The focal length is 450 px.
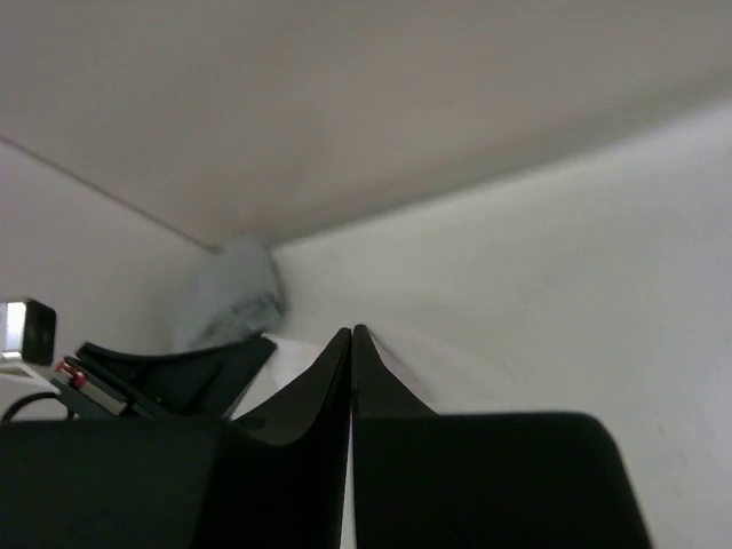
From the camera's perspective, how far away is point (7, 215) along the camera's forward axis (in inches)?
26.07

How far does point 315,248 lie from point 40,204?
439mm

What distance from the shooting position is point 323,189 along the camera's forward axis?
25.88 inches

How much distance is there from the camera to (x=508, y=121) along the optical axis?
47.9 centimetres

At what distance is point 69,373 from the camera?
0.869ft

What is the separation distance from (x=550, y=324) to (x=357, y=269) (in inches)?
10.77

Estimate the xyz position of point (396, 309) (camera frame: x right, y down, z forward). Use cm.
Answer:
(3.4, 3.7, 54.0)

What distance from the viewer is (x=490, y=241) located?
0.50 metres

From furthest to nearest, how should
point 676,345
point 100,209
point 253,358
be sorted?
point 100,209 > point 676,345 > point 253,358

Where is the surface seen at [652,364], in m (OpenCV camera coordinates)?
(0.225, 0.068, 0.351)

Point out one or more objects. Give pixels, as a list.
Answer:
- clothes (276, 371)

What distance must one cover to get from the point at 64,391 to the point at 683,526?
0.41m

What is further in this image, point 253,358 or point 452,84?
point 452,84

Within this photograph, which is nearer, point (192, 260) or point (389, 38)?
point (389, 38)

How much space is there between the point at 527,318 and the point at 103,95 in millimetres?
549

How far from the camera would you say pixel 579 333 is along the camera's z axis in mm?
397

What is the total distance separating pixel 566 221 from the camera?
0.45m

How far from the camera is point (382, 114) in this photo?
1.635ft
